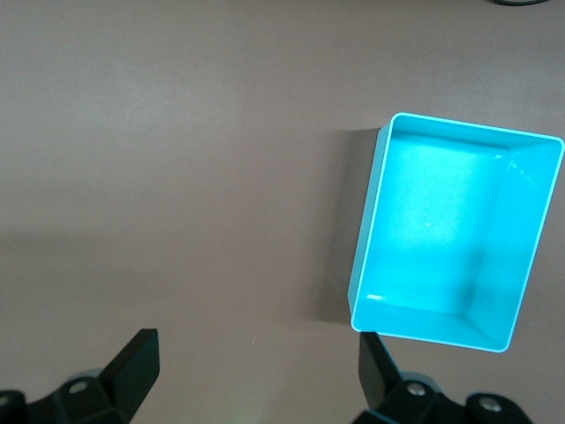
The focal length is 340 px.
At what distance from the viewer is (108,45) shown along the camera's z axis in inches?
21.54

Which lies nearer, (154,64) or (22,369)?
(154,64)

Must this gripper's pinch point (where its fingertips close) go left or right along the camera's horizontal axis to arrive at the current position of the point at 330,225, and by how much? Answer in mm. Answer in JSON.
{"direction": "right", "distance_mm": 89}

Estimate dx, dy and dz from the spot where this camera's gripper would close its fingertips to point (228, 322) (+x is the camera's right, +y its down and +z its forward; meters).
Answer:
(-0.091, 0.138, 0.452)

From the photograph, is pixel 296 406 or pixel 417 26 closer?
pixel 417 26

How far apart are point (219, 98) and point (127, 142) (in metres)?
0.172

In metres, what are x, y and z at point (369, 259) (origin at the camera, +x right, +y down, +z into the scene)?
(0.147, 0.079, 0.592)

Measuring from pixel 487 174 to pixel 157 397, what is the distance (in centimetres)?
71.5

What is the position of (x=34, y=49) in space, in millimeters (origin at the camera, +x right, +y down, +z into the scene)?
(-406, -266, 551)

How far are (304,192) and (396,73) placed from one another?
0.241 meters

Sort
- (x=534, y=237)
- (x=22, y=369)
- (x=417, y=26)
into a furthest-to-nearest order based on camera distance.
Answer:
(x=22, y=369) → (x=417, y=26) → (x=534, y=237)

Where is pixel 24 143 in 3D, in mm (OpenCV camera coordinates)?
(-442, -119, 574)

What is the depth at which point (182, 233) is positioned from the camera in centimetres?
59.2

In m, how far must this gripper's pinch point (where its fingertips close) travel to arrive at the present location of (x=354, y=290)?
0.372

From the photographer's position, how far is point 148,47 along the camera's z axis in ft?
1.793

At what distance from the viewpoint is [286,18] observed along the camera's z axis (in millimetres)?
536

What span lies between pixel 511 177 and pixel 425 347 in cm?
32.7

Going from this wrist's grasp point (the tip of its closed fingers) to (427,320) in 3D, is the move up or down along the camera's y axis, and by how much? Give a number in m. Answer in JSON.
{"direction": "down", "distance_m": 0.118}

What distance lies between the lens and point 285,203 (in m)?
0.581

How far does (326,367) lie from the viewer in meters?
0.625

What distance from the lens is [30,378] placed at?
0.642 metres

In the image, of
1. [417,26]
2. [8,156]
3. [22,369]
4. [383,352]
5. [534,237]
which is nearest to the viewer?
[383,352]

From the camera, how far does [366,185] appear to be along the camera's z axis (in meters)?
0.573

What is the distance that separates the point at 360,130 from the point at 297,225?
0.621ft

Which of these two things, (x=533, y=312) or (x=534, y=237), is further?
(x=533, y=312)

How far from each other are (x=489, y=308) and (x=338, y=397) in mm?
312

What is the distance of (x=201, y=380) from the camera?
2.083ft
